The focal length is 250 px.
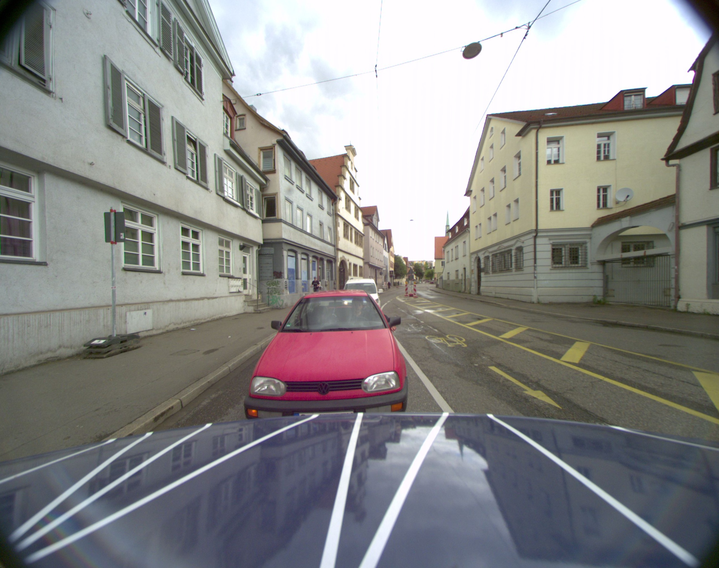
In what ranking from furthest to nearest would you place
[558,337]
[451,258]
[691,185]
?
[451,258], [691,185], [558,337]

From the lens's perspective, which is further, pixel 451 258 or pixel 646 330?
pixel 451 258

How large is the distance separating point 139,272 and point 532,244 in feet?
62.1

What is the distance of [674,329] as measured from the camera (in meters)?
7.88

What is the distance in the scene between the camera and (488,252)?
22491 millimetres

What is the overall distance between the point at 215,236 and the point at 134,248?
3.52 metres

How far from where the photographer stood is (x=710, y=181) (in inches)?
375

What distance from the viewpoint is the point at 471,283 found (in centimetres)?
2746

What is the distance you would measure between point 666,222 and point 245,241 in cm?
1900

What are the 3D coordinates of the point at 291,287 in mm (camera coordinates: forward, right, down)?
(15486, -4244, 50)

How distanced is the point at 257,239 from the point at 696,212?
1890 cm

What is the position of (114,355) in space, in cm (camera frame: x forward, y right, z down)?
(510, -497, 139)

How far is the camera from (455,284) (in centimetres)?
3453

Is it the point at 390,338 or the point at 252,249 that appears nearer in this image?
the point at 390,338

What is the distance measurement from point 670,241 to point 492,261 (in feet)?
36.2

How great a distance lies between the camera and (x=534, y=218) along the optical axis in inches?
604

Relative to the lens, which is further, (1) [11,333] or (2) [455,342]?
(2) [455,342]

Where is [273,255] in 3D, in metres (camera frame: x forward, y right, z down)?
(14.26, -4.95, -1.77)

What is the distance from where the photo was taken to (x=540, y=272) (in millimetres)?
15519

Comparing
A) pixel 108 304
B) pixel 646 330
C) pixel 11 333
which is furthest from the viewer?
pixel 646 330

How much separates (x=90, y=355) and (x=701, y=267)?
62.9 feet

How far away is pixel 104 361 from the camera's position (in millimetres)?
4903

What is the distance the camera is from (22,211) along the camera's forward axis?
449cm
